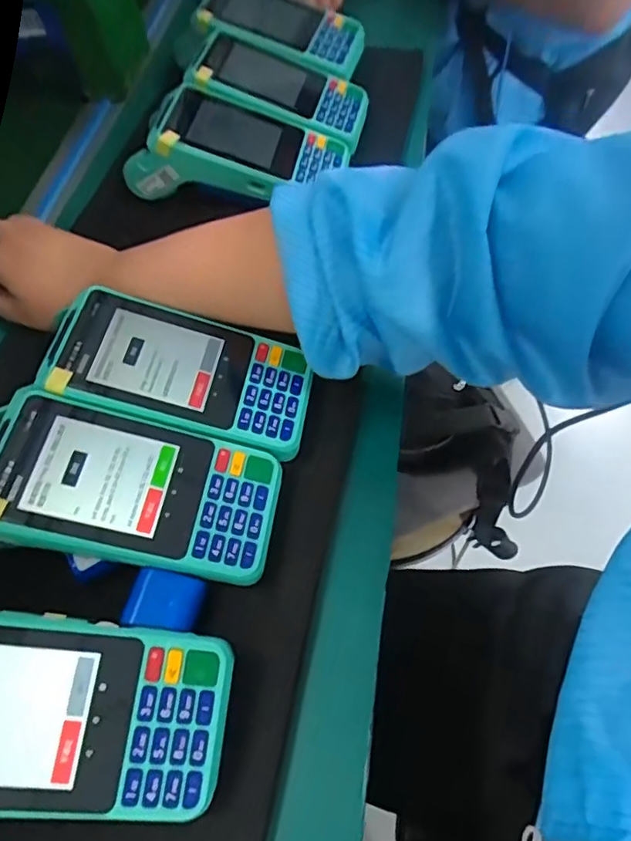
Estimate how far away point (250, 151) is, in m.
0.410
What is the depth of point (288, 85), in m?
0.469
